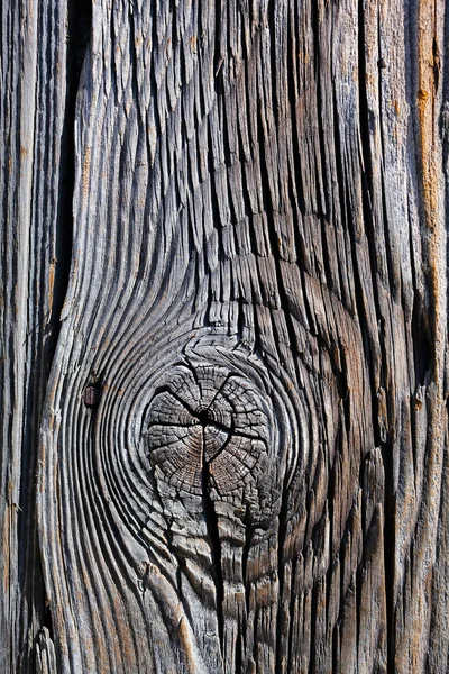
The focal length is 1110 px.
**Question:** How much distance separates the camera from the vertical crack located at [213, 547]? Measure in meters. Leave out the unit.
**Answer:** 0.346

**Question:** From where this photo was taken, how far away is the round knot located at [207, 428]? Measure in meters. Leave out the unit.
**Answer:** 0.345

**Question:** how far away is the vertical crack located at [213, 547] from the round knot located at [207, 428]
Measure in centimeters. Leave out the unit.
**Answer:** 3.7

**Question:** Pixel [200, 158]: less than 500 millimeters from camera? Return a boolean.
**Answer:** true

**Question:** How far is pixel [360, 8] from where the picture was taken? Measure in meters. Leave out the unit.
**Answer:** 0.351

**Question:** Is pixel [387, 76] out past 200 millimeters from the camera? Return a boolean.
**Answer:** true

